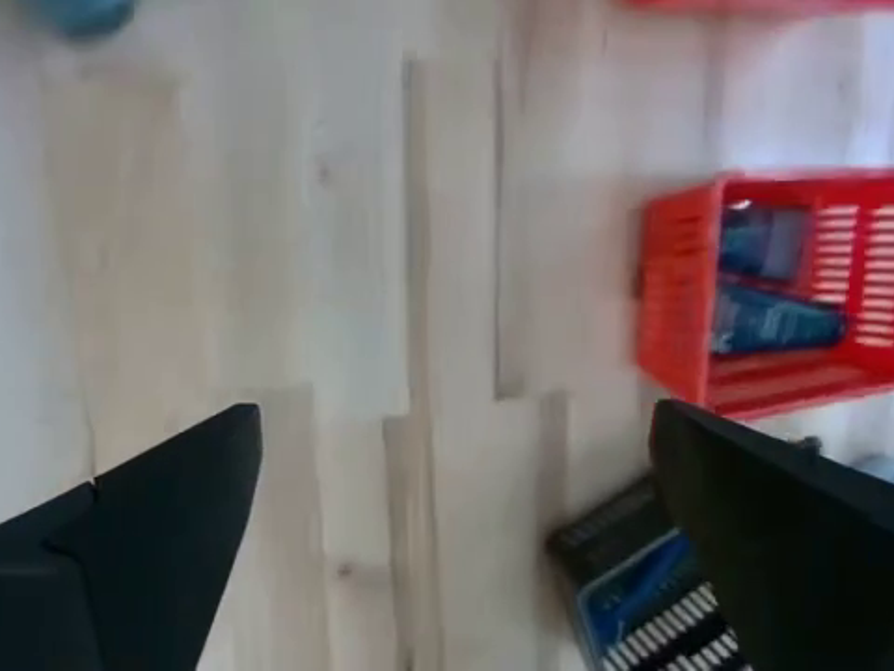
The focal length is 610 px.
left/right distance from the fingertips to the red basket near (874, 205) 23.6 centimeters right
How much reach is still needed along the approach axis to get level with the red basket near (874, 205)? about 23.0 centimeters
